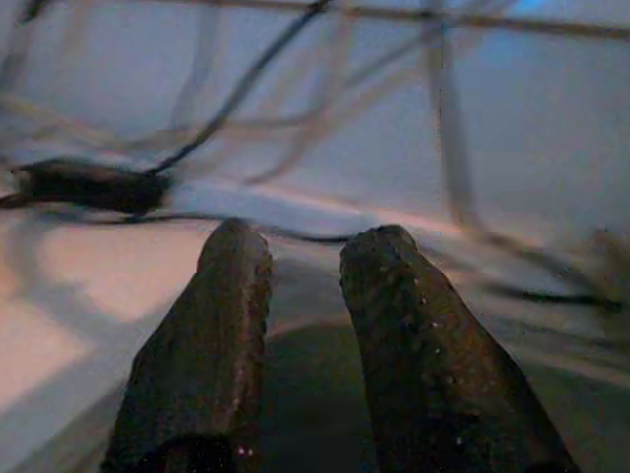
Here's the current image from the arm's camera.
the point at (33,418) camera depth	224 mm
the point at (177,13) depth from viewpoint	429 mm
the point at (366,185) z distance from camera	435 mm
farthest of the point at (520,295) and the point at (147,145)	The point at (147,145)
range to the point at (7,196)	444 mm
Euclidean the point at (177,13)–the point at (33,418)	345 mm
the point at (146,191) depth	458 mm
